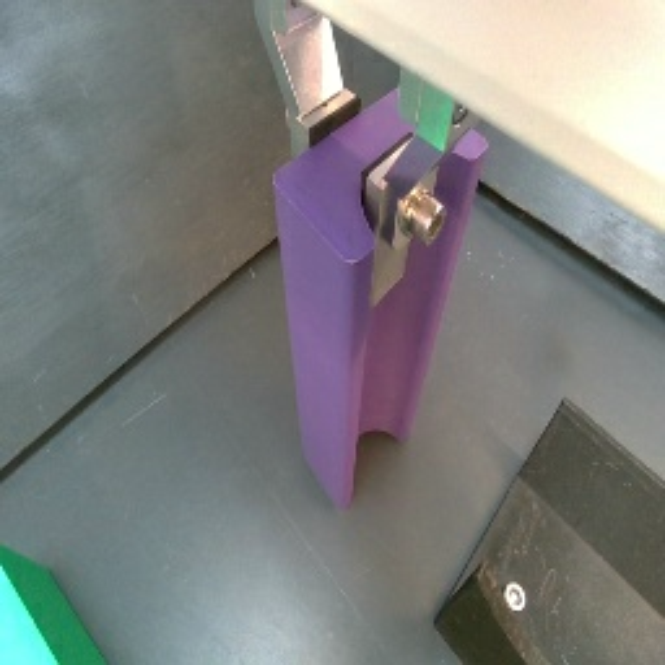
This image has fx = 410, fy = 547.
Tell me which of point column 648, row 590 and point column 19, row 123 is more distant from the lens.
Answer: Point column 19, row 123.
Tell me which of point column 154, row 629 and point column 648, row 326 is more distant from the lens.
Answer: Point column 648, row 326.
Tell me which of point column 346, row 115 and point column 533, row 344 is more distant from the lens.
Answer: Point column 533, row 344.
Given 0.1m, is point column 151, row 307 nearer the camera than that? (Y/N)
Answer: N.
In three-dimensional space, how far apart are point column 151, row 307 and point column 346, row 115?
Answer: Approx. 0.181m.
